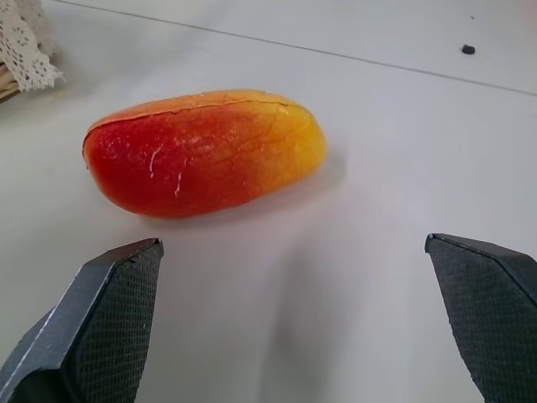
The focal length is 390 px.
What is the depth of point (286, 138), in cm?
17.2
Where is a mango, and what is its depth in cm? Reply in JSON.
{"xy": [202, 153], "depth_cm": 15.6}
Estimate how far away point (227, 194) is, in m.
0.169
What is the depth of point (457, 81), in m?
0.268
